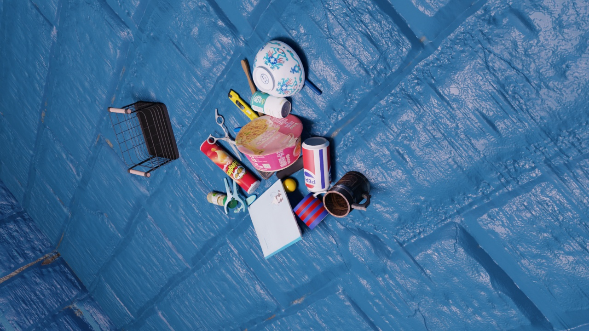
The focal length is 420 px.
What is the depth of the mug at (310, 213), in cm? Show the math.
Edge pixels: (301, 200), (321, 220)
True size parallel to the image plane ≈ 8.0 cm
Apparent size = √((321 − 301)² + (220 − 200)²) = 28 px
Distance = focal length × true size ÷ apparent size = 420 × 8.0 ÷ 28 = 120.0 cm
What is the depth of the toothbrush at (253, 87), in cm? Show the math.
Edge pixels: (243, 59), (261, 116)
True size parallel to the image plane ≈ 16.2 cm
Apparent size = √((261 − 243)² + (116 − 59)²) = 60 px
Distance = focal length × true size ÷ apparent size = 420 × 16.2 ÷ 60 = 113.4 cm
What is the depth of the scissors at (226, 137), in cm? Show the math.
Edge pixels: (216, 108), (240, 160)
True size parallel to the image plane ≈ 17.4 cm
Apparent size = √((240 − 216)² + (160 − 108)²) = 57 px
Distance = focal length × true size ÷ apparent size = 420 × 17.4 ÷ 57 = 128.2 cm
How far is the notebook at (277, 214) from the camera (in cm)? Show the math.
Edge pixels: (262, 193), (284, 249)
True size parallel to the image plane ≈ 17.9 cm
Apparent size = √((284 − 262)² + (249 − 193)²) = 60 px
Distance = focal length × true size ÷ apparent size = 420 × 17.9 ÷ 60 = 125.3 cm
